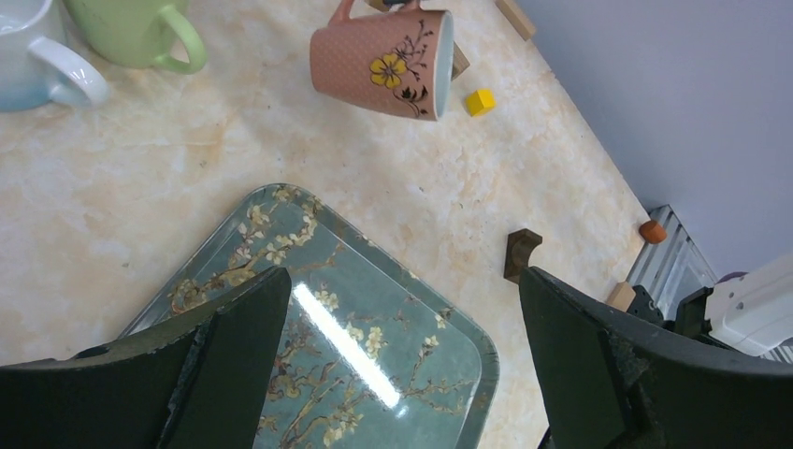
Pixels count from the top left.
Picture this frame reflected across its horizontal center line. On which side of the green mug at (x=130, y=28), right or left, does the pink mug at (x=381, y=53) land?
right
Which way, right or left, is the correct direction to pan the camera to centre the green mug at (x=130, y=28)?
left
